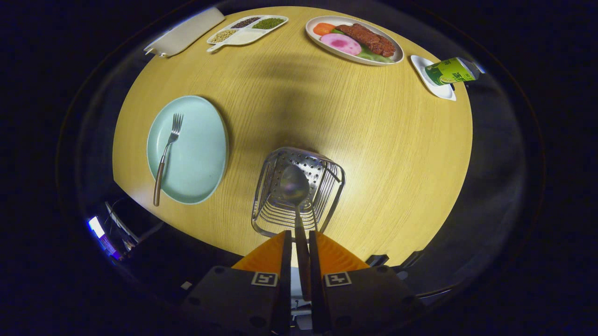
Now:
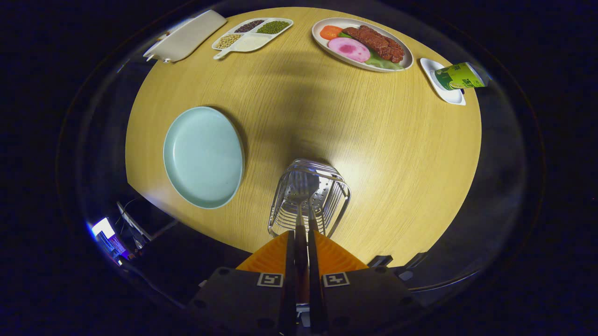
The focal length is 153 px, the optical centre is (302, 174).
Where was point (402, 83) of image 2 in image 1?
[393, 76]
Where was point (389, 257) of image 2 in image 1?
[385, 257]
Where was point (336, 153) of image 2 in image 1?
[326, 143]
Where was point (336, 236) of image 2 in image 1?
[329, 234]
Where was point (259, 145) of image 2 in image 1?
[245, 135]
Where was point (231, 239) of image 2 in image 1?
[214, 239]
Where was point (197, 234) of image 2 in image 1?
[180, 235]
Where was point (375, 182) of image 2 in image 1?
[368, 174]
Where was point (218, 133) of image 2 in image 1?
[203, 122]
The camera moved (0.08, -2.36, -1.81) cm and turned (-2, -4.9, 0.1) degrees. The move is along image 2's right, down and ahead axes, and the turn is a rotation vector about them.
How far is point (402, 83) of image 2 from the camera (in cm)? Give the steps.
Match in image 1: (393, 76)
Lens distortion: too large to triangulate
Depth by eye ≈ 18.8 cm
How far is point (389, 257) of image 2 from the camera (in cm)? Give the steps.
Match in image 1: (385, 257)
Lens distortion: too large to triangulate
Depth by eye ≈ 28.6 cm
